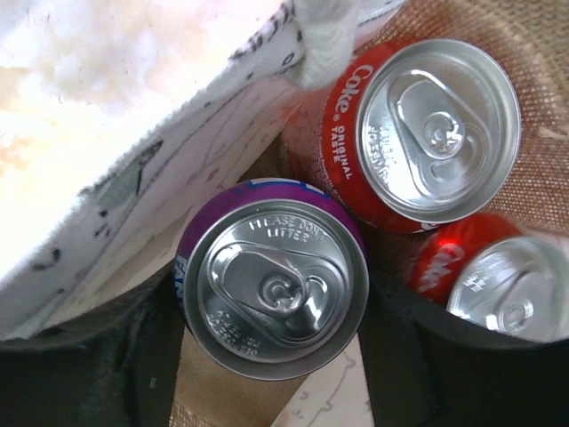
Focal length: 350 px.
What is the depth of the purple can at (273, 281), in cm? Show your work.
Actual size: about 6.1 cm
Endpoints: (235, 185), (310, 371)
Size in pixels = sqrt((310 - 235)^2 + (371 - 185)^2) = 201 px
Depth = focal length * actual size / size in pixels = 350 * 6.1 / 201 = 10.6 cm
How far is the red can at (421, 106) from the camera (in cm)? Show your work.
Actual size: about 5.9 cm
Endpoints: (356, 215), (462, 41)
Size in pixels = sqrt((462 - 356)^2 + (215 - 41)^2) = 204 px
Depth = focal length * actual size / size in pixels = 350 * 5.9 / 204 = 10.1 cm
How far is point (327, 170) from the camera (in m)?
0.114
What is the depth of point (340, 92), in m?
0.107
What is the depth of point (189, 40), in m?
0.198
